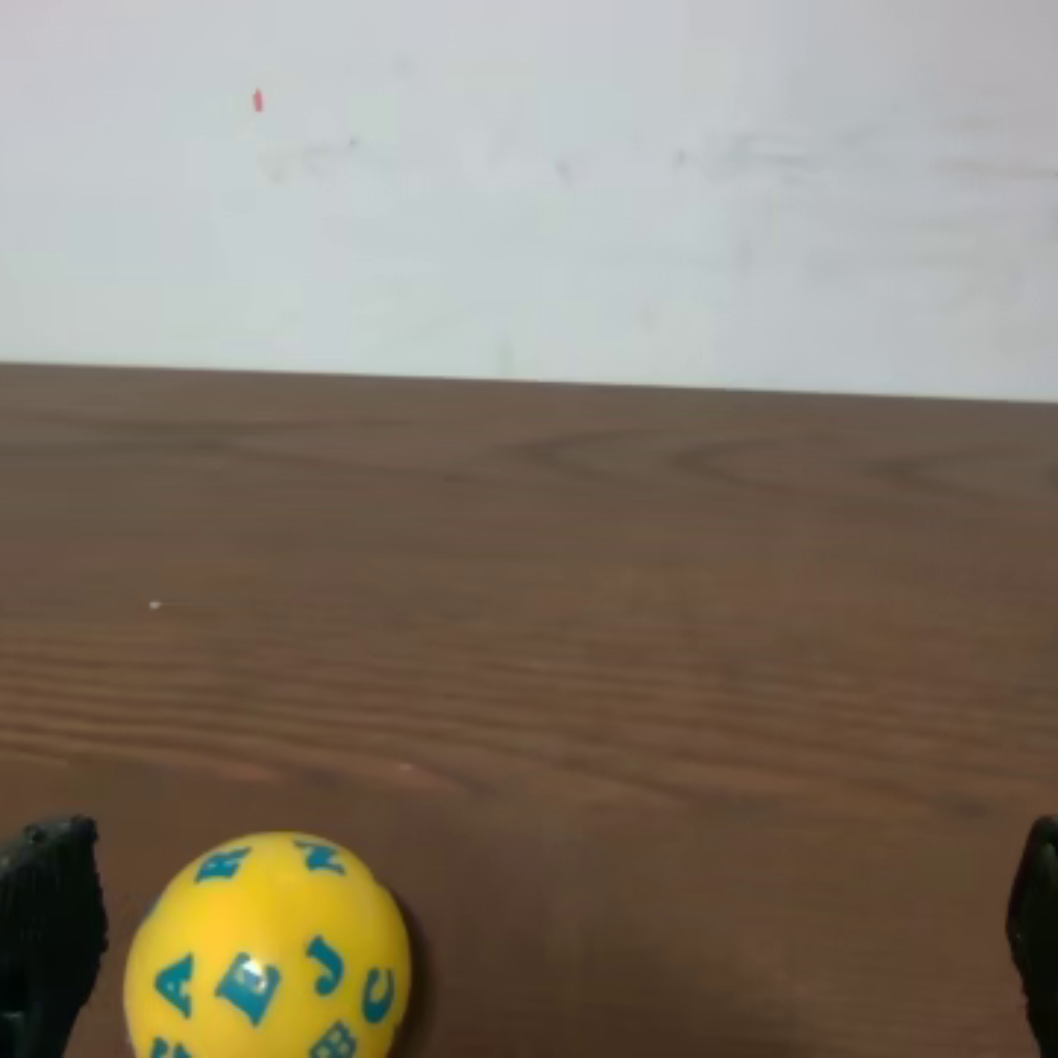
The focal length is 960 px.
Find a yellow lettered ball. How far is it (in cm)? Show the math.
Position in the image: (265, 959)
Endpoints: (133, 944), (407, 944)
Size in the image = 407 - 133 = 274 px
Real size: about 6.1 cm
Distance = focal length * real size / size in the image = 960 * 6.1 / 274 = 21.4 cm
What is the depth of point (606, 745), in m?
0.343
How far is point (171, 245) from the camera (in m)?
0.585
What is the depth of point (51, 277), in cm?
60.3
